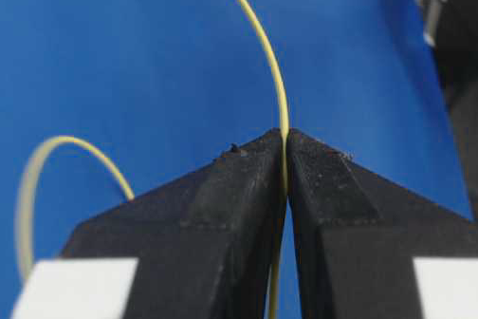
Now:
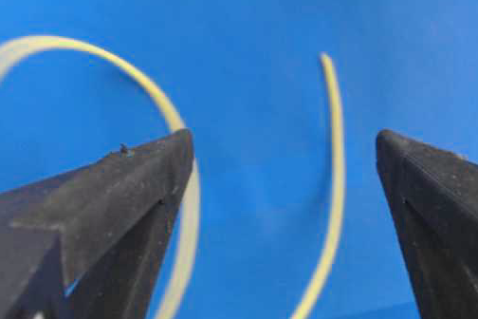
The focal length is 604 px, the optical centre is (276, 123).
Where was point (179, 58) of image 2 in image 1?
[156, 160]
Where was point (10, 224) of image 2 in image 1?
on the gripper
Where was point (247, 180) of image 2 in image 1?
hidden
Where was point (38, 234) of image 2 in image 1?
on the gripper
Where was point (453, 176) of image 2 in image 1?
on the gripper
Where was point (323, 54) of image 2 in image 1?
hidden
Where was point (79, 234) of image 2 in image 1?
on the gripper
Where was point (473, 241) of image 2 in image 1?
on the gripper
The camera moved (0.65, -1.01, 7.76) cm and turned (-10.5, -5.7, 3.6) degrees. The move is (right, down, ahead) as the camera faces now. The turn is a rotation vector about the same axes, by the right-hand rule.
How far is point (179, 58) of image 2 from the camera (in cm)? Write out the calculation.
Same point in image 1: (156, 160)
Lens distortion: small
With the camera's turn undone = (156, 160) rotated by (10.5, 5.7, -3.6) degrees = (216, 55)
Parallax in x = 216 − 179 = 37 px
Pixels from centre = 216 − 276 = -60 px
Depth = (focal length × move right − pixels from centre × move ahead) ÷ parallax = (604 × 0.65 − (-60) × 7.76) ÷ 37 = (392.6 − (-465.6)) ÷ 37 = 858.2 ÷ 37 = 23.2 cm
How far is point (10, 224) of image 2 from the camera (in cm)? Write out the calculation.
Same point in image 1: it moves with the camera, so can't triangulate
Depth by eye ≈ 8.2 cm
